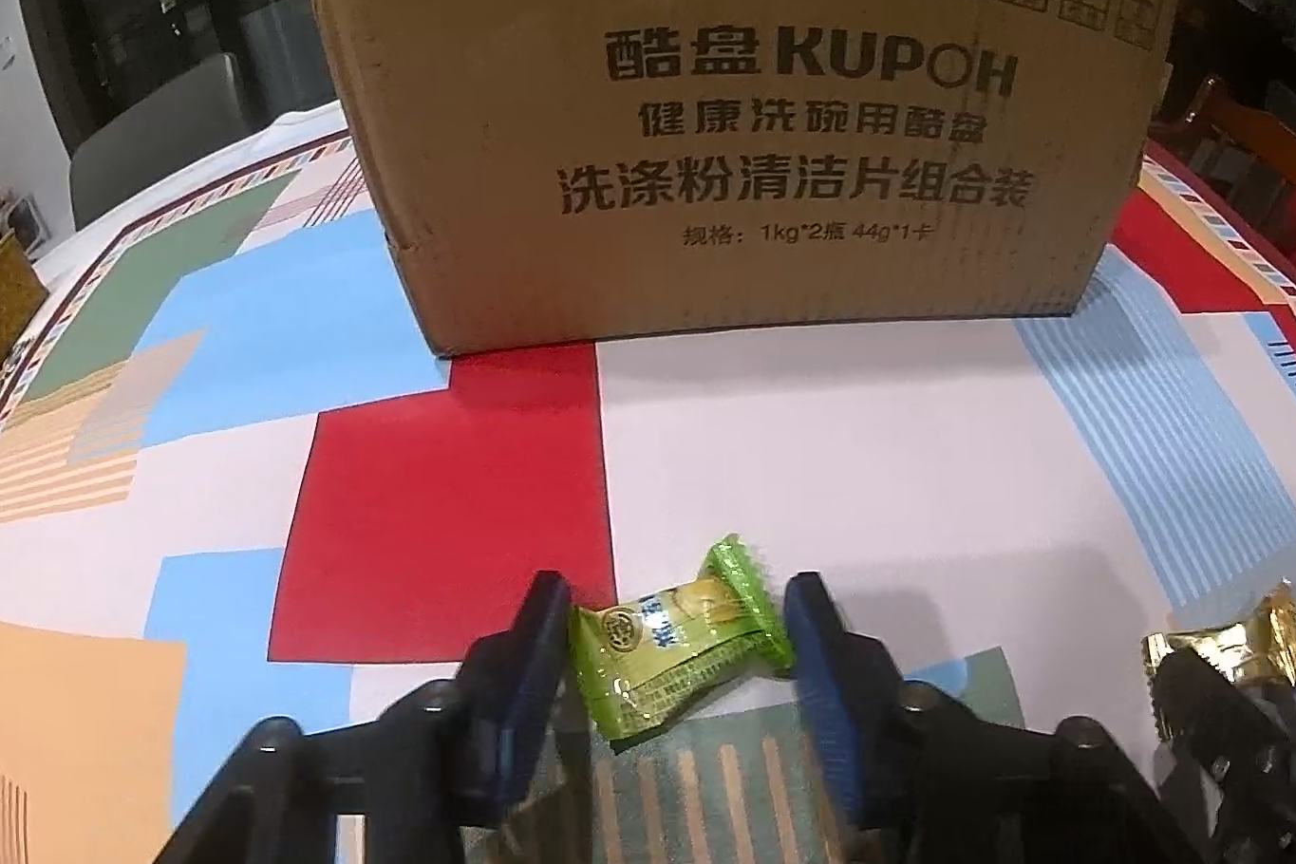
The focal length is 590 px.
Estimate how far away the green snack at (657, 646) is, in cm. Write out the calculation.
True span: about 4.3 cm
Edge pixels: (578, 682), (768, 597)
Apparent span = sqrt((768 - 578)^2 + (682 - 597)^2) = 208 px
Distance from the camera = focal length * true span / apparent span = 590 * 4.3 / 208 = 12.2 cm
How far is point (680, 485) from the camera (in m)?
0.15
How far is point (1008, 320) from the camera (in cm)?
18.1
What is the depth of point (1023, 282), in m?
0.17
